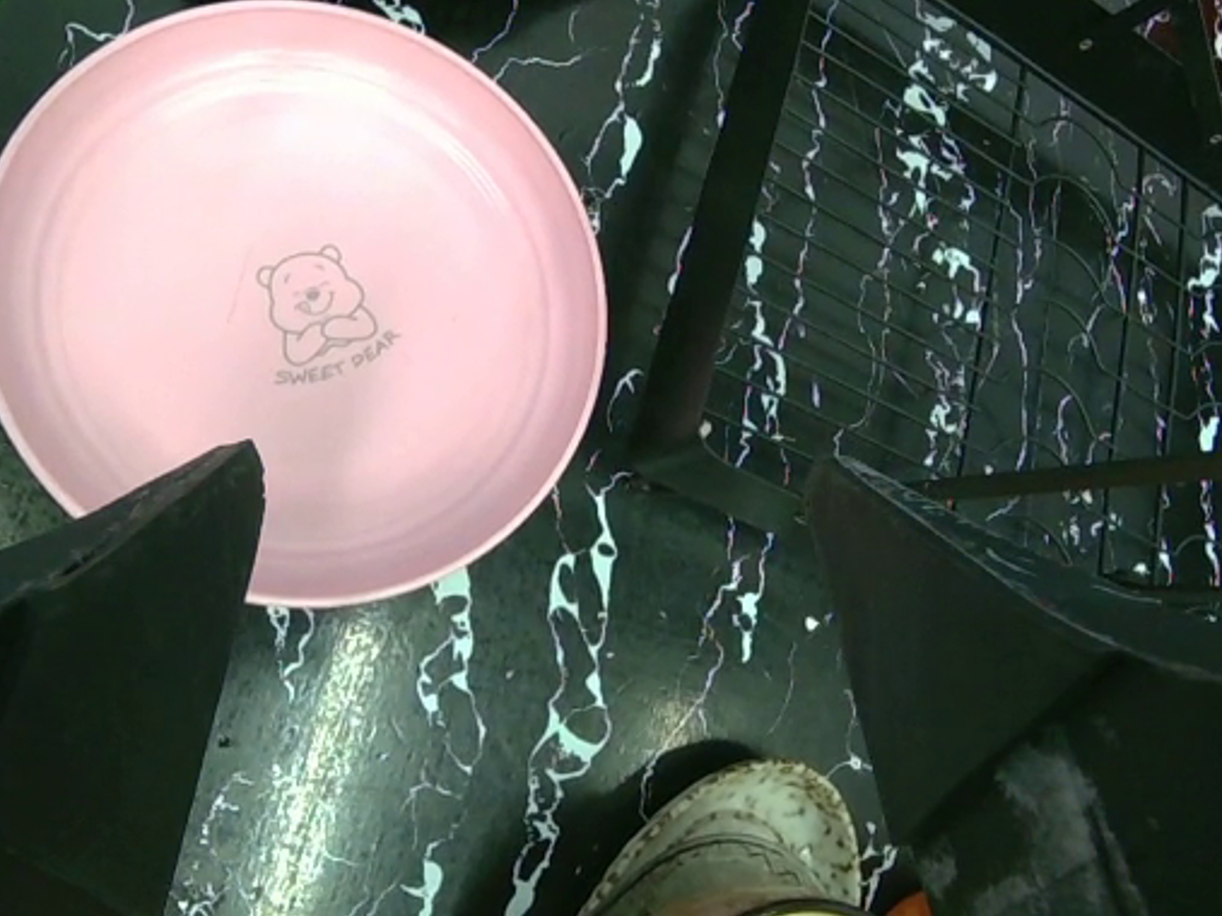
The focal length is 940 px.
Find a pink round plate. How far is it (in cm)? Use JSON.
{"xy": [273, 227], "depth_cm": 32.0}
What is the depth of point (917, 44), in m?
0.476
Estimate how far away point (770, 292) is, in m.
0.406
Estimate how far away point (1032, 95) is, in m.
0.505
